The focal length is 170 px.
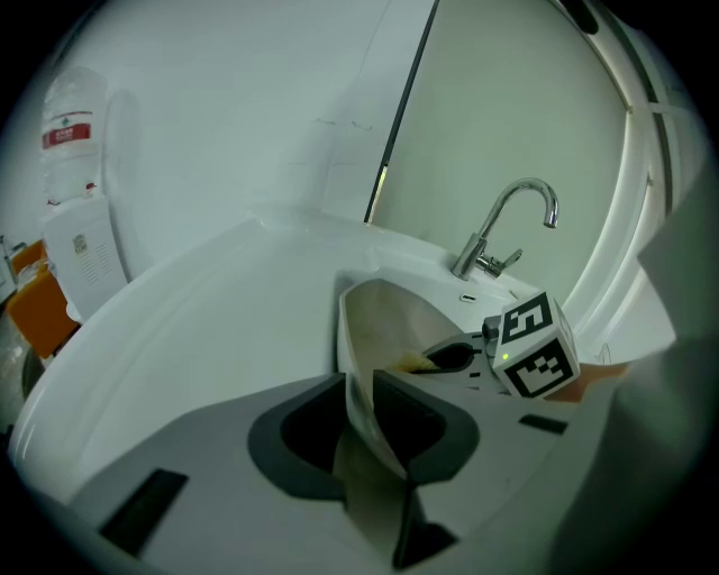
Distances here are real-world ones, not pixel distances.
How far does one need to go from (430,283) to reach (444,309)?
74 mm

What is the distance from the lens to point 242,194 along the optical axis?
0.312 meters

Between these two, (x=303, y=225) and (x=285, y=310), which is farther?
(x=303, y=225)

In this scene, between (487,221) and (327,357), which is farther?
(487,221)

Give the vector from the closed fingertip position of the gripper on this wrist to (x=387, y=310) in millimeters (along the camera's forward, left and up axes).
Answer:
(174, -38, 14)

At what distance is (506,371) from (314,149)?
1.453 ft

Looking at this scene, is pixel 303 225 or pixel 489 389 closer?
pixel 489 389

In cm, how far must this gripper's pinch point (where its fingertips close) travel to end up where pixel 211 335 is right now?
13.9

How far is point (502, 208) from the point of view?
281 mm

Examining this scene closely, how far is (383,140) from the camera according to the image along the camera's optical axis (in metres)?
0.276

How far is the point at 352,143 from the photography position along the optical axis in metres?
0.278

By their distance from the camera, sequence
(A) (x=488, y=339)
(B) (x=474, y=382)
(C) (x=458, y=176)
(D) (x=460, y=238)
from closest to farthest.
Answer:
(B) (x=474, y=382), (A) (x=488, y=339), (C) (x=458, y=176), (D) (x=460, y=238)

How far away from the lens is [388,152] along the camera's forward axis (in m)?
0.408

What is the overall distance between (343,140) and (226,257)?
303 millimetres

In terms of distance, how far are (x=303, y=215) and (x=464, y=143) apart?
1.768 ft

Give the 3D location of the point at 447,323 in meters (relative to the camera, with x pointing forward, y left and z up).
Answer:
(0.311, -0.174, -0.073)

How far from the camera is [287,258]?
25.4cm

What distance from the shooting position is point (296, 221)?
0.330 m

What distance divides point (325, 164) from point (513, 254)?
1.393ft

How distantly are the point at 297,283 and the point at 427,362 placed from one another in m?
0.206

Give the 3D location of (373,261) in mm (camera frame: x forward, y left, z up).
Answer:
(317, -25, 49)

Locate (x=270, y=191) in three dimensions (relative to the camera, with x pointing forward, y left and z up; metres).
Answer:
(0.317, 0.196, 0.210)

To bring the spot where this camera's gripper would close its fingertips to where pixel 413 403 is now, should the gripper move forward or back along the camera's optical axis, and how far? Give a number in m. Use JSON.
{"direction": "back", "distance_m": 0.042}

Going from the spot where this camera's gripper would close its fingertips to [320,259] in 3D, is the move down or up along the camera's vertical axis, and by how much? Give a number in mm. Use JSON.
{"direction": "up", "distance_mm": 99}

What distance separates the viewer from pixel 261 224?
1.029 ft

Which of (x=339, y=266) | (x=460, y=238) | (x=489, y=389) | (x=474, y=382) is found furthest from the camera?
(x=460, y=238)

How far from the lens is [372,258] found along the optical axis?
1.062 ft
